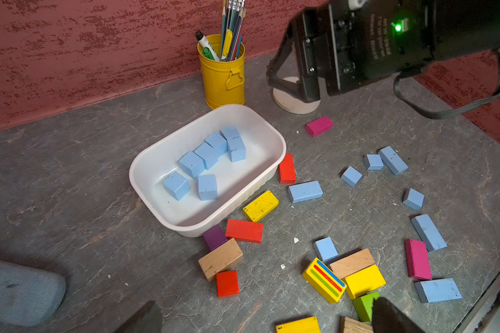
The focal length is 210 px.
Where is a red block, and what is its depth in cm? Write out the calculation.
Position in the image: (242, 230)
Opposite edges: (226, 229), (262, 233)
Apparent size = sqrt((262 - 226)^2 + (233 - 229)^2) = 36 px
Actual size ≈ 5.9 cm
Distance = focal length * actual size / apparent size = 210 * 5.9 / 36 = 34.4 cm
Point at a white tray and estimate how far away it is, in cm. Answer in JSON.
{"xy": [190, 215], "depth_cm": 36.8}
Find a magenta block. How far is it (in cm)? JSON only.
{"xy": [418, 263], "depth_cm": 35.4}
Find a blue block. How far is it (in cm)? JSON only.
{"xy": [424, 226], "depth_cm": 38.9}
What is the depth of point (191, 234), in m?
0.31
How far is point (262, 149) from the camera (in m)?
0.44
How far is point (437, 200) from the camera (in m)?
0.44
